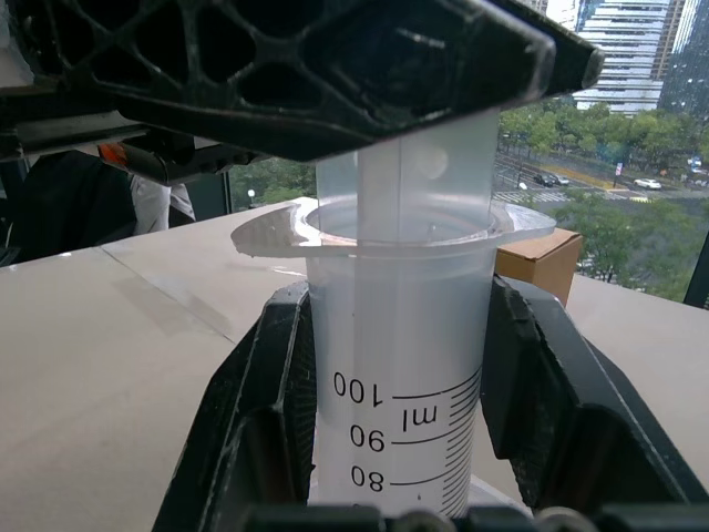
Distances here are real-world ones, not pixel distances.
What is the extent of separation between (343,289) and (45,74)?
0.197ft

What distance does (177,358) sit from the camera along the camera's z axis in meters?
0.336

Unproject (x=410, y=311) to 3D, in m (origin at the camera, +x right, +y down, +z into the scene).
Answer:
(0.010, 0.008, 0.073)

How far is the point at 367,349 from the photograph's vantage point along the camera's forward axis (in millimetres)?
76

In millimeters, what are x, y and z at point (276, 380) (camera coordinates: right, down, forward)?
(-11, 17, 65)

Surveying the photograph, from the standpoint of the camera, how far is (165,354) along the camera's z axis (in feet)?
1.118

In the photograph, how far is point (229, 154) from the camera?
108 mm

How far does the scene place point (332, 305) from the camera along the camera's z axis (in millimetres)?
78

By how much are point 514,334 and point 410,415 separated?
2.4 centimetres

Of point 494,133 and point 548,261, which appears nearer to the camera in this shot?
point 494,133

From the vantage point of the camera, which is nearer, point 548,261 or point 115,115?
point 115,115

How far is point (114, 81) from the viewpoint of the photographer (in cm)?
6.6

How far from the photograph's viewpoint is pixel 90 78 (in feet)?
0.219

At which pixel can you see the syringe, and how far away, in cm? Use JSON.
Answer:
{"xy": [404, 367], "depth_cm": 7.6}

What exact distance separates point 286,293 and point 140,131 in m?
0.042

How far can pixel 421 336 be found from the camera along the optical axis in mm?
74

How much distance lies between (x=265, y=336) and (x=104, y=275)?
0.472m

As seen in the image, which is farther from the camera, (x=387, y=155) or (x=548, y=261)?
(x=548, y=261)
